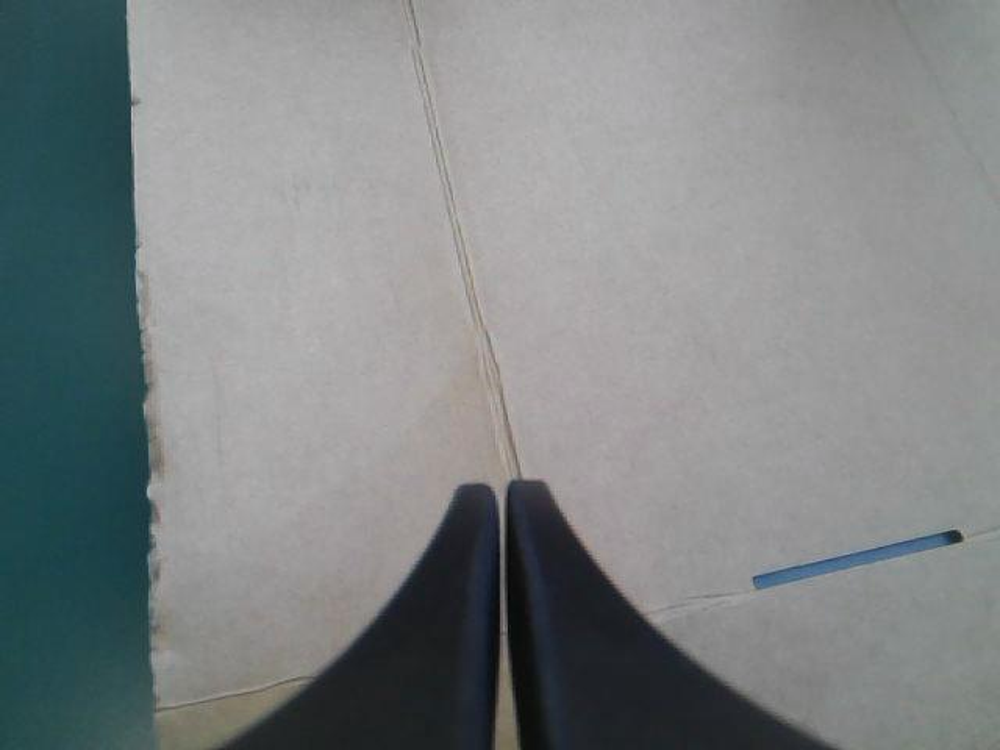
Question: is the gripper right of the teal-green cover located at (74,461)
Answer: Yes.

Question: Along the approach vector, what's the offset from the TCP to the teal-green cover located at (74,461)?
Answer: Moving straight along its axis, the tool tip reaches the level of the teal-green cover located at (74,461) after 4.2 in.

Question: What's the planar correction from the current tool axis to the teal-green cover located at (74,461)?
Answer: Aligning the claw with the teal-green cover located at (74,461) in the end effector's frame takes 5.0 in to the left and 1.9 in down.

